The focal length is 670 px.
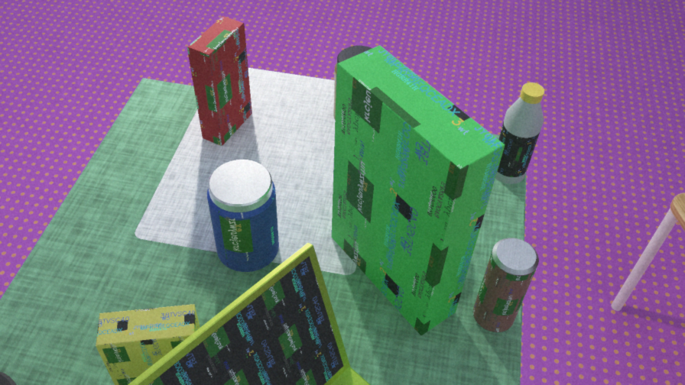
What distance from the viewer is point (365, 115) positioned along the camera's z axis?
0.72m

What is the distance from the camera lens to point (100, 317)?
653 millimetres

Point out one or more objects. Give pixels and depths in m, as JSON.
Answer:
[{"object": "box", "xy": [221, 79], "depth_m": 0.981}, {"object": "can", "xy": [504, 284], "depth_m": 0.772}, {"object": "bottle", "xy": [521, 134], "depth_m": 0.949}, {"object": "jar", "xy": [244, 215], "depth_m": 0.811}]

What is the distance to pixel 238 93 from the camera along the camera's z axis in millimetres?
1042

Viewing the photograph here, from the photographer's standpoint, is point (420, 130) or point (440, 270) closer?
point (420, 130)

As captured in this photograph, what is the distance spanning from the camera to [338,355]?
77.9cm

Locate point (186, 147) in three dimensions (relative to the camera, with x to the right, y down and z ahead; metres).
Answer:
(-0.244, -0.070, 1.054)

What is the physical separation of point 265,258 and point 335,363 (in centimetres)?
18.2

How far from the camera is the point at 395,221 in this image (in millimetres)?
767

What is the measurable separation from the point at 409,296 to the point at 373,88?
272mm

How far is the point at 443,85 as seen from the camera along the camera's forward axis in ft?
8.45

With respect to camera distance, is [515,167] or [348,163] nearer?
[348,163]

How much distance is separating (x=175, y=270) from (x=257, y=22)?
2.08 metres

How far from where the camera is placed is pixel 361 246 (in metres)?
0.87

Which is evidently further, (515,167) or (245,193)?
(515,167)

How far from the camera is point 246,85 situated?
1.06 metres

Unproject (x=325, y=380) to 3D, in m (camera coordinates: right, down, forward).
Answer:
(-0.020, 0.217, 0.775)

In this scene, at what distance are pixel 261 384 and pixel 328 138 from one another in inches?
18.81
